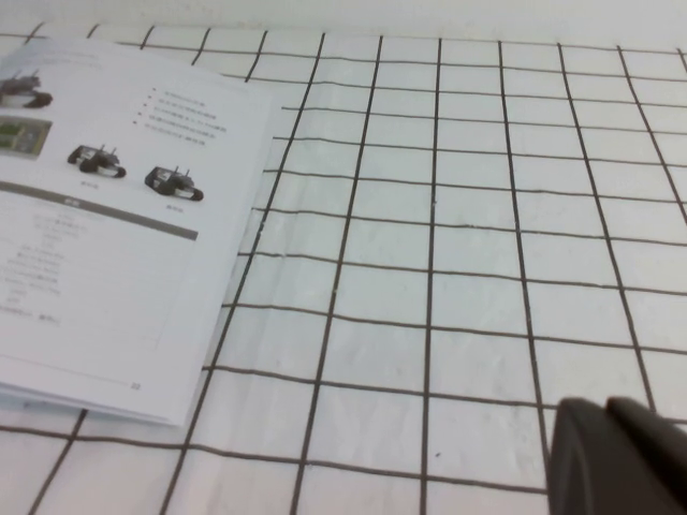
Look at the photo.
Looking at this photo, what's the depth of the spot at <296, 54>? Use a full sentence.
By my estimate, the spot at <296, 54> is 20.5 in from the camera.
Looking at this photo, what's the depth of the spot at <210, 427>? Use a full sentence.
By my estimate, the spot at <210, 427> is 10.9 in from the camera.
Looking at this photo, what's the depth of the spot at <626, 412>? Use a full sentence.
By my estimate, the spot at <626, 412> is 4.2 in from the camera.
